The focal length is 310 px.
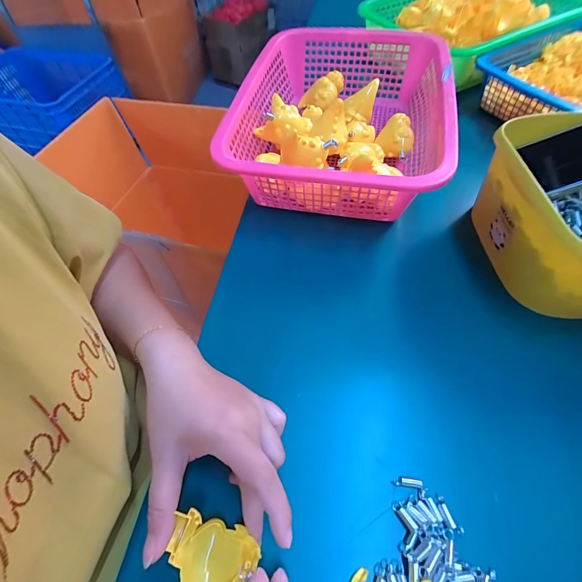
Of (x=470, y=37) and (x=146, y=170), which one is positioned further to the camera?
(x=146, y=170)

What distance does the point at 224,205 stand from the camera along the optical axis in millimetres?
921

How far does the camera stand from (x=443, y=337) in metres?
0.41

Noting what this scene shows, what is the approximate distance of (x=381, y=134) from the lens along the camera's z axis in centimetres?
42.4

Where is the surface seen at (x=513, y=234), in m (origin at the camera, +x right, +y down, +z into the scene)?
(0.218, -0.055, 0.303)

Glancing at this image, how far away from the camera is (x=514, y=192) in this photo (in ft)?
0.96

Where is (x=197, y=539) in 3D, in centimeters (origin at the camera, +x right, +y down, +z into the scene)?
(-6.7, 17.8, 22.2)

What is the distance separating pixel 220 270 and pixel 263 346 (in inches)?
5.52

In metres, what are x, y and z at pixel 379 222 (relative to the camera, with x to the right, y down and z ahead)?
(0.113, -0.087, 0.392)

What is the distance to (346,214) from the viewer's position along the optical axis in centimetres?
38.6

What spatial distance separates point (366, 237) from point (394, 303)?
0.339 ft

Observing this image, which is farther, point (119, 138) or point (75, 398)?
point (119, 138)

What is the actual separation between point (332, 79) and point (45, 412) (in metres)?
0.56

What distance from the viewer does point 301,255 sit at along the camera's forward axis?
431mm

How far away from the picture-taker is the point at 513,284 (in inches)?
12.74

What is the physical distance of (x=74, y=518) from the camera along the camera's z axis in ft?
0.64

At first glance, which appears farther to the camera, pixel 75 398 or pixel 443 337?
pixel 443 337

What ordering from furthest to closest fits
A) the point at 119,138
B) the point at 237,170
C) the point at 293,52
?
the point at 119,138
the point at 293,52
the point at 237,170

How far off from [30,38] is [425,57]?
1.84 m

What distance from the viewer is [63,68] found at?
1.40 meters

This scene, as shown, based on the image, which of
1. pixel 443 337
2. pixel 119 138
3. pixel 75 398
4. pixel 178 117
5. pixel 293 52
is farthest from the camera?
pixel 119 138

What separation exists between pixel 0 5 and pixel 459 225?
211.7 centimetres

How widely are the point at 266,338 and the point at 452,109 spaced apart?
0.40 m
